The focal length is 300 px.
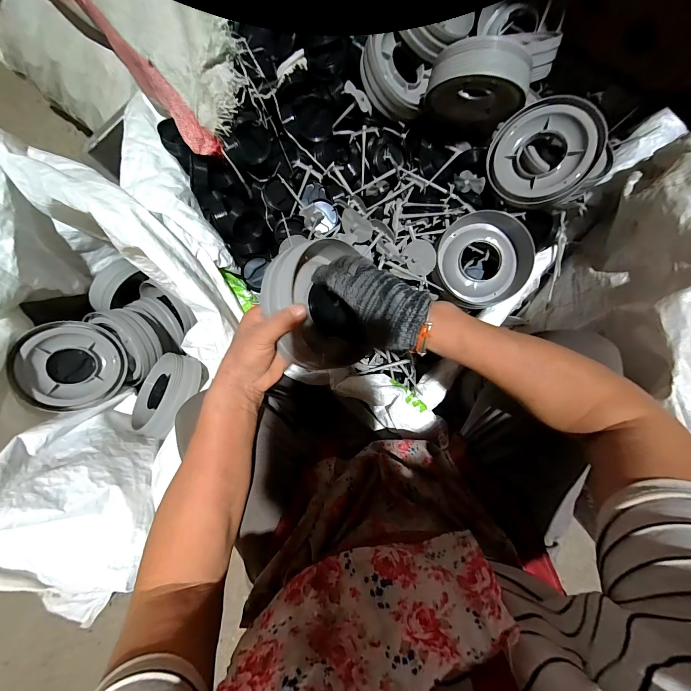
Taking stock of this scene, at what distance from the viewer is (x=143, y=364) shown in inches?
24.12

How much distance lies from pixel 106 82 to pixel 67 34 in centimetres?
11.8

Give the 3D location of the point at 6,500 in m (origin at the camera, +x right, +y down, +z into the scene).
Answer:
(-0.431, 0.198, 0.384)

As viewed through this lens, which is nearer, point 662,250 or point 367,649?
point 367,649

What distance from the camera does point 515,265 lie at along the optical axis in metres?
0.539

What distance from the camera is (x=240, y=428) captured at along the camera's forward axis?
316mm

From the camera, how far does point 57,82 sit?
2.458 feet

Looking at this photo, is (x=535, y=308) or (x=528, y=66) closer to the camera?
(x=528, y=66)

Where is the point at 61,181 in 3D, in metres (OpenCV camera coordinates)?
(-0.414, -0.238, 0.440)

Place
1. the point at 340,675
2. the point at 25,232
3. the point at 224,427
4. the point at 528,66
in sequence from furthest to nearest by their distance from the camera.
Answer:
the point at 25,232 → the point at 528,66 → the point at 224,427 → the point at 340,675

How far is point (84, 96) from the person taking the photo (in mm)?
735

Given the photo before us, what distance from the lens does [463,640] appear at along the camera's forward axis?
0.623ft

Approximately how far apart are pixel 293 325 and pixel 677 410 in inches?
15.13

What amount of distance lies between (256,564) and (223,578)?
0.091 metres

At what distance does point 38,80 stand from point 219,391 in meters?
1.083

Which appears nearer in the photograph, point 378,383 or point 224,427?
point 224,427

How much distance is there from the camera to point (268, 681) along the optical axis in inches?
7.40

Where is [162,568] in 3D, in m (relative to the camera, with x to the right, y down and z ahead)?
(-0.164, 0.200, 0.271)

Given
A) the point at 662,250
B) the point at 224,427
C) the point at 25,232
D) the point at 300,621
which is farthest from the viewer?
the point at 25,232

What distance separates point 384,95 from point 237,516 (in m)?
0.714

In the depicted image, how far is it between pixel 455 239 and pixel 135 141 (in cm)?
63.9

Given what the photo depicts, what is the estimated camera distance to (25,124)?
1.021 m

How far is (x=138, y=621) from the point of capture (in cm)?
25.2
